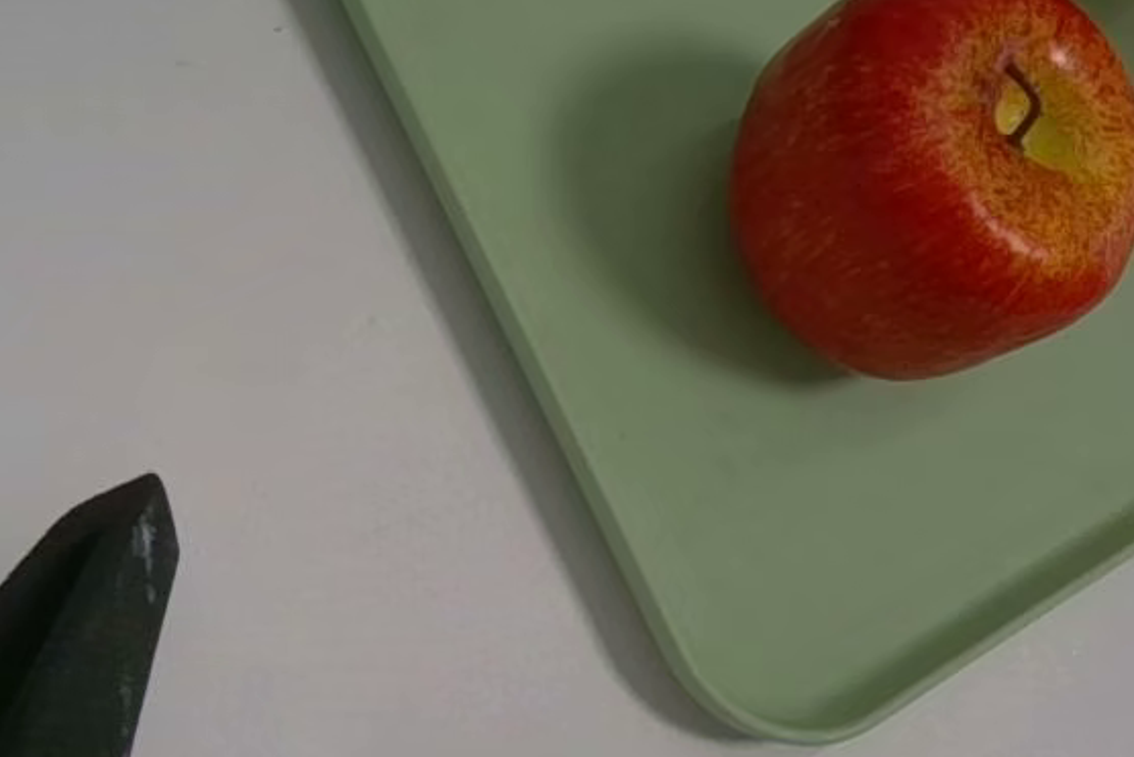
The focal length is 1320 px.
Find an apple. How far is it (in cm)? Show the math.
Pixel: (943, 133)
Edges: (738, 247), (1132, 89)
Apparent size = sqrt((1132 - 738)^2 + (247 - 89)^2) = 424 px
Real size ≈ 8.0 cm
Depth = focal length * real size / apparent size = 1320 * 8.0 / 424 = 24.9 cm
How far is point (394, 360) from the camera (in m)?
0.26
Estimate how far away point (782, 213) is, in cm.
25.2
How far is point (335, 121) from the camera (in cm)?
26.4
